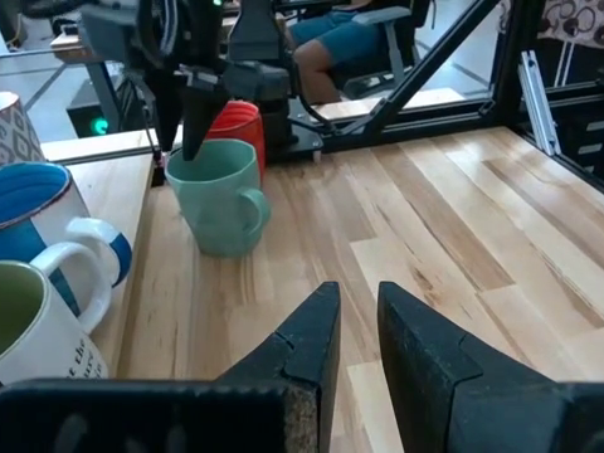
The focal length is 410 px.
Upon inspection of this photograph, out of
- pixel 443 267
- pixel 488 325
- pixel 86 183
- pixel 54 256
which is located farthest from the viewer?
pixel 86 183

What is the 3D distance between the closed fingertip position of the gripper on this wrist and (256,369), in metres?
0.052

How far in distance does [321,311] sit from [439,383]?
2.8 centimetres

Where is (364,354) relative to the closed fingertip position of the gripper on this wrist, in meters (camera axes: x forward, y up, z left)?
(0.213, -0.082, -0.033)

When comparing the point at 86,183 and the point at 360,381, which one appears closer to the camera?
the point at 360,381

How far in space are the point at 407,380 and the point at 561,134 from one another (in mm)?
709

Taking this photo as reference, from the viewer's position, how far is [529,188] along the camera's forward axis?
0.483 metres

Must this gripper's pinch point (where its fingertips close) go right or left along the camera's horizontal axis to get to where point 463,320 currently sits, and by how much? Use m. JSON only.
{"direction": "right", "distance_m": 0.121}

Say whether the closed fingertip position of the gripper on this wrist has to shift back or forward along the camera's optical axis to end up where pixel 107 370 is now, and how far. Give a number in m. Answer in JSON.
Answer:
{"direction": "forward", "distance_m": 0.165}

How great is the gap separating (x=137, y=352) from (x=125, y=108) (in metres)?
1.614

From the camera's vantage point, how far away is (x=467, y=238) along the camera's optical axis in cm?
42.1

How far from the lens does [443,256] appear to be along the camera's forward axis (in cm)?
40.3

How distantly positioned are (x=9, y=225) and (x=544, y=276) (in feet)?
1.377

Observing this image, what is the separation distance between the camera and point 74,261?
27.2cm

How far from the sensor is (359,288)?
37.9 centimetres

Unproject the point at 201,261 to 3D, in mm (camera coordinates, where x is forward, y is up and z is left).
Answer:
(428, -36, 103)

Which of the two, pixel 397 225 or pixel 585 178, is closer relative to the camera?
pixel 397 225

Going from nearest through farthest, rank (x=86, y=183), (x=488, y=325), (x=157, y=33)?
1. (x=157, y=33)
2. (x=488, y=325)
3. (x=86, y=183)

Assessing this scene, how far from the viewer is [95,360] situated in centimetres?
24.7

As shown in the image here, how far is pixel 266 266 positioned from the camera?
1.360 ft

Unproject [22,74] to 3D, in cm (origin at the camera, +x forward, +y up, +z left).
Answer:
(382.9, 137.3, 252.9)

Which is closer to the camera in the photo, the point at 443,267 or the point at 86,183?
the point at 443,267

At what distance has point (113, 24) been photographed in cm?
27.6

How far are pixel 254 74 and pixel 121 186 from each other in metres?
0.246

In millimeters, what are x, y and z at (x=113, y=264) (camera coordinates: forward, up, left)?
(284, -26, 127)

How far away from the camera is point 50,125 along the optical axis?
292.6 cm

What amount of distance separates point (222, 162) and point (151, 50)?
0.162 meters
